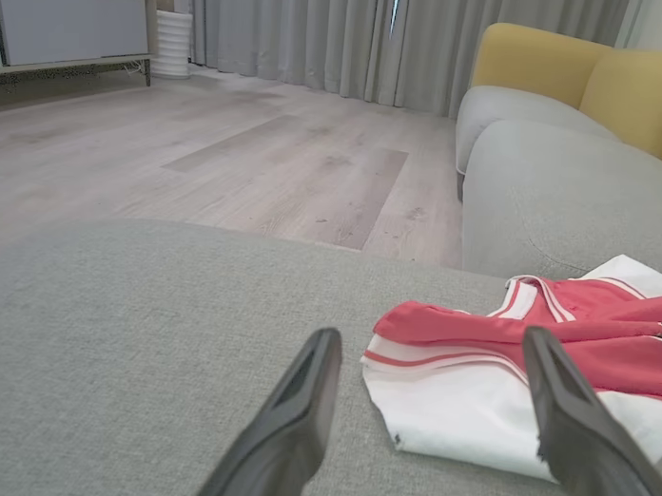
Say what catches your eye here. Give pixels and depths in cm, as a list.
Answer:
- wooden floor (201, 152): 186.3 cm

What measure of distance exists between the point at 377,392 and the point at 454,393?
0.123ft

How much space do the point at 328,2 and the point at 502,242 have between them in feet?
10.393

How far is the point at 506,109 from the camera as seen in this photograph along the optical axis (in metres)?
1.674

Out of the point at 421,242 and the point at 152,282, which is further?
the point at 421,242

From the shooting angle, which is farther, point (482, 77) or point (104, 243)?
point (482, 77)

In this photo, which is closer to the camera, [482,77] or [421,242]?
[421,242]

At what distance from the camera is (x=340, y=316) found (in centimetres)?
29.4

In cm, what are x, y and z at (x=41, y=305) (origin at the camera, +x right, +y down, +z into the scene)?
(-16.1, 3.4, 29.4)

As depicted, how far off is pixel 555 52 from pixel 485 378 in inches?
104.64

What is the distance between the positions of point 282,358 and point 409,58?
3.466 metres

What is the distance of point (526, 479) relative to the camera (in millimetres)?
179

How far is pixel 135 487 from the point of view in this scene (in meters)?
0.182

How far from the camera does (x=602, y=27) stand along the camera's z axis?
9.720 feet

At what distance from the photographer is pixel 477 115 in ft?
5.887

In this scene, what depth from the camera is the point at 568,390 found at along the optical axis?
7.7cm

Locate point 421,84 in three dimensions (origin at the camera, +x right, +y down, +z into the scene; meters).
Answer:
(0.657, -1.171, 3.411)

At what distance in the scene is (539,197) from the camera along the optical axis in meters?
0.706
